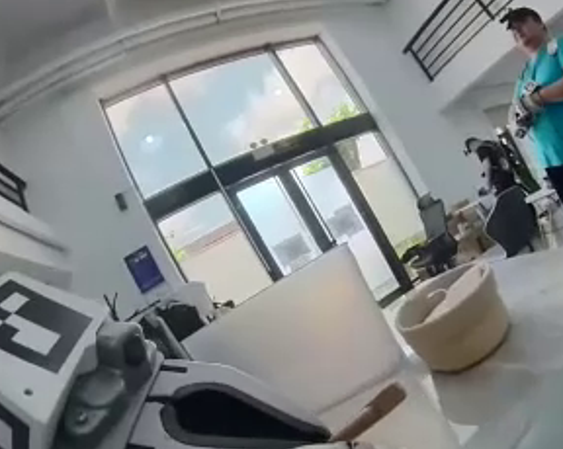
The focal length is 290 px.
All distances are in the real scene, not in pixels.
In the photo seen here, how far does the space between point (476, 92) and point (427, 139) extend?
1694 mm

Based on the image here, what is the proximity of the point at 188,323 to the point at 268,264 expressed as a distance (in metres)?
1.294

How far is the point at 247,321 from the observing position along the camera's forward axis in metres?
0.479

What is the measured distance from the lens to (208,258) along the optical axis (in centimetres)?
380.8

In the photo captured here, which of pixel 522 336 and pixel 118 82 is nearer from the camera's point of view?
pixel 522 336

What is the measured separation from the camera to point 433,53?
461.7 centimetres

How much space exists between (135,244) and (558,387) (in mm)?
3977

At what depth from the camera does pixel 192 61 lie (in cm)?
457.2

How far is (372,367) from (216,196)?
12.505 ft

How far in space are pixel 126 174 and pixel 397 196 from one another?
3.837 metres

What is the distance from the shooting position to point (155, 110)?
14.149 ft

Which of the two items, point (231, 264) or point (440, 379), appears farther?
point (231, 264)

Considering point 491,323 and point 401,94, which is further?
point 401,94

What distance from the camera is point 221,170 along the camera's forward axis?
13.541ft

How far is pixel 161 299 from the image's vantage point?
10.554 feet

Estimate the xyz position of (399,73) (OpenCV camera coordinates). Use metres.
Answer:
(1.941, -2.783, 4.902)

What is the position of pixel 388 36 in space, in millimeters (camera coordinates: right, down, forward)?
(1793, -3661, 5133)

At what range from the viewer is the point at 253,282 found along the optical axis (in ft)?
12.449

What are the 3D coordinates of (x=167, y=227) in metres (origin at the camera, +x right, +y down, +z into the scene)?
(-1.452, 0.004, 3.826)

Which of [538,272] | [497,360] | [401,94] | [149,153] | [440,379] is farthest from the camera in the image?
[401,94]

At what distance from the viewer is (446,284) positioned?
1.526 feet

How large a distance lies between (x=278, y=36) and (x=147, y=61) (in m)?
2.103

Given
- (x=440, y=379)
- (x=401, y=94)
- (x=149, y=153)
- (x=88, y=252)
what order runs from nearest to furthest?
1. (x=440, y=379)
2. (x=88, y=252)
3. (x=149, y=153)
4. (x=401, y=94)
